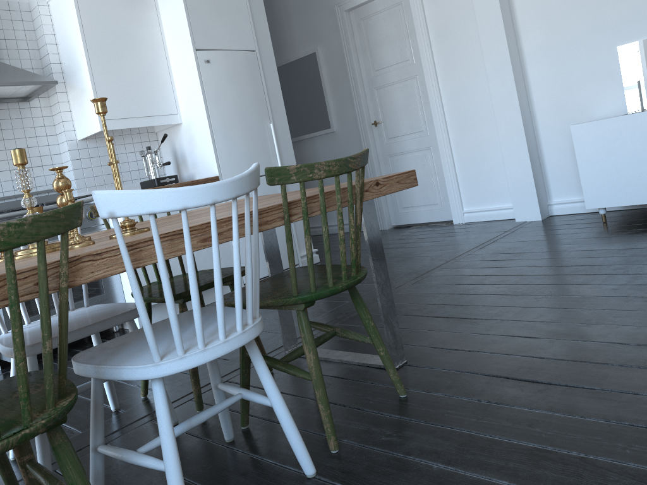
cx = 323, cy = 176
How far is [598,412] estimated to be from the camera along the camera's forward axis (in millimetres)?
1503

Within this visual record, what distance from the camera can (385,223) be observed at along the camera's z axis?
5903mm

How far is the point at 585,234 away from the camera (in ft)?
12.2

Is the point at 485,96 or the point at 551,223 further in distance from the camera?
the point at 485,96

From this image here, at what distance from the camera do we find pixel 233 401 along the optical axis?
156 centimetres

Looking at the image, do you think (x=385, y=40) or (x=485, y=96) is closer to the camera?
(x=485, y=96)

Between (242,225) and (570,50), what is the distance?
3.84 meters

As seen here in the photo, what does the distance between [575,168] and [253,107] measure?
104 inches

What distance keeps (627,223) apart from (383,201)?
2549mm

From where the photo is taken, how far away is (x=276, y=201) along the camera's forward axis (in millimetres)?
1858

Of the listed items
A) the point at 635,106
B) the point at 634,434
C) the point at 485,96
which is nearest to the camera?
the point at 634,434

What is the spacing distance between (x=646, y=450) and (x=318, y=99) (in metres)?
5.29

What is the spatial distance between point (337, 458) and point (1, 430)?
2.87 feet

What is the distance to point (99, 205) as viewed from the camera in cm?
116

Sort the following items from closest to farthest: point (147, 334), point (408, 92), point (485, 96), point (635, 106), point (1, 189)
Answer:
point (147, 334) < point (1, 189) < point (635, 106) < point (485, 96) < point (408, 92)

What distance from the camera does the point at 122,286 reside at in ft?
11.9

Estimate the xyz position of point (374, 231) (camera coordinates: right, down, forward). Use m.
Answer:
(0.19, 0.21, 2.10)

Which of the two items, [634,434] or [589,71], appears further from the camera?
[589,71]

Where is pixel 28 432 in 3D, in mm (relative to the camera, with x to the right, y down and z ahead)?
(-526, 458, 992)

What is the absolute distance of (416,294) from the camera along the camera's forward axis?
3.07 metres

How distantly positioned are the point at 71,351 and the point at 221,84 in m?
2.05

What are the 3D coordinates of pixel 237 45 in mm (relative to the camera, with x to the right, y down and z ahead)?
(-671, -1020, 4327)

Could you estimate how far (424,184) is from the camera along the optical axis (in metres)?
5.60
